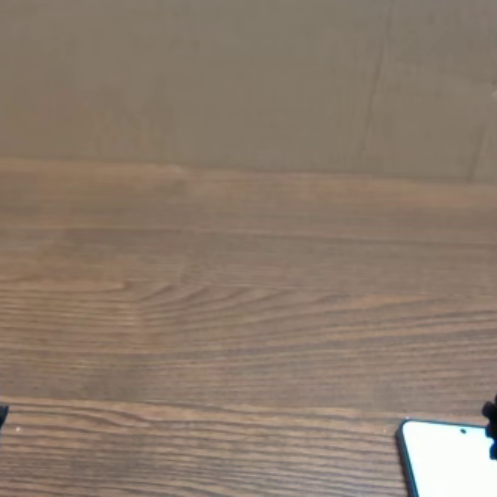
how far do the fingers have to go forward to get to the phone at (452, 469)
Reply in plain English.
The forward offset of the phone at (452, 469) from the gripper's fingertips along the gripper's axis is 11 centimeters.
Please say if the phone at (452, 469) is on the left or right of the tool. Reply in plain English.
Measured against the claw, the phone at (452, 469) lies right.
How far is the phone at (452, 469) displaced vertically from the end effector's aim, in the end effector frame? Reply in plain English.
In the wrist camera image, the vertical offset of the phone at (452, 469) from the gripper's pointing line is 17 centimeters down.
